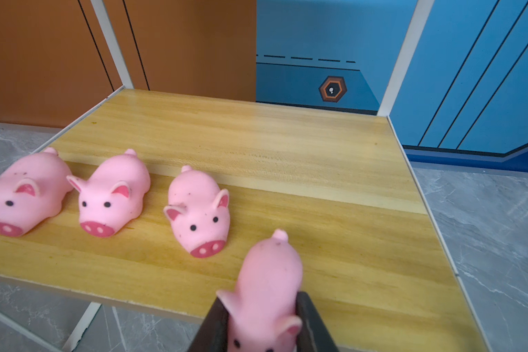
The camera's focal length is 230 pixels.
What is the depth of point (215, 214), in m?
0.118
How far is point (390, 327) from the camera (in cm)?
10.5
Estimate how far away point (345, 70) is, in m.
0.382
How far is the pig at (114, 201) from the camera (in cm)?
12.9
